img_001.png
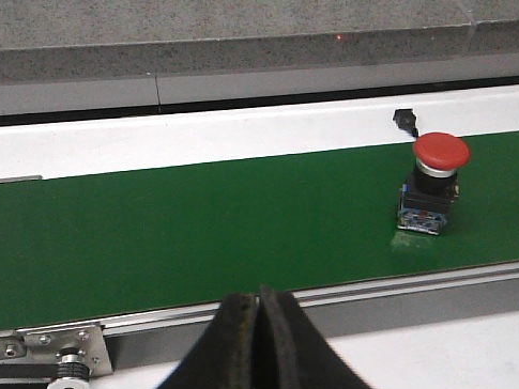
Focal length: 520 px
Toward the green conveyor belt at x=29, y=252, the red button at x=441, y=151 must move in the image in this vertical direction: down.
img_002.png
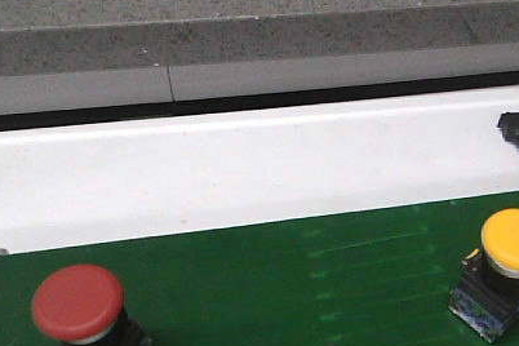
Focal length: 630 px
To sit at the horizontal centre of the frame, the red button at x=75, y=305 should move right.
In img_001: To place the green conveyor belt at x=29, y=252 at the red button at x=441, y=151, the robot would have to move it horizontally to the right in the image.
